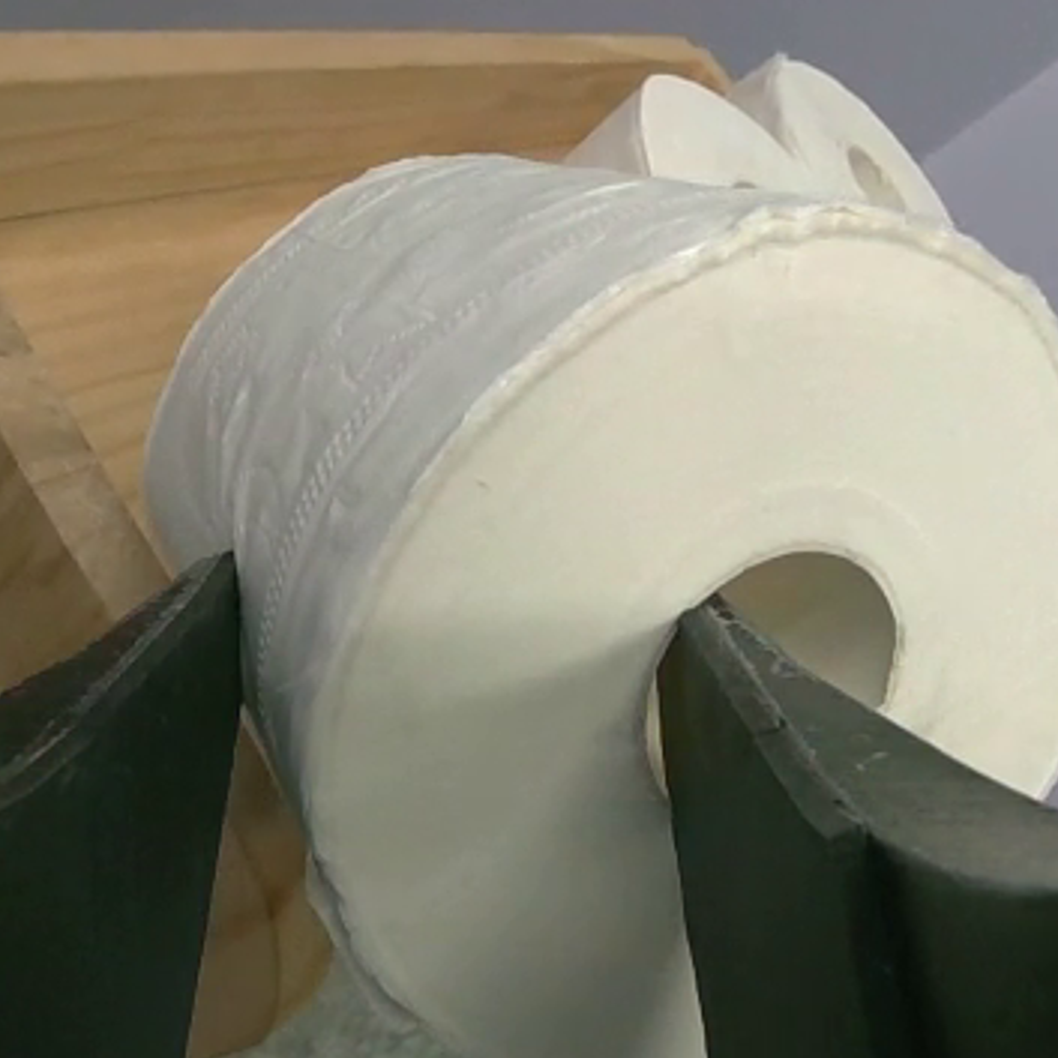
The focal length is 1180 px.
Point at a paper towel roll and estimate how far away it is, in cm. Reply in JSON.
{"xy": [514, 403], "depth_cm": 11.5}
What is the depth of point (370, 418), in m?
0.128
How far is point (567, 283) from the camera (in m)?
0.121
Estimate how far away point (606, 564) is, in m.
0.125
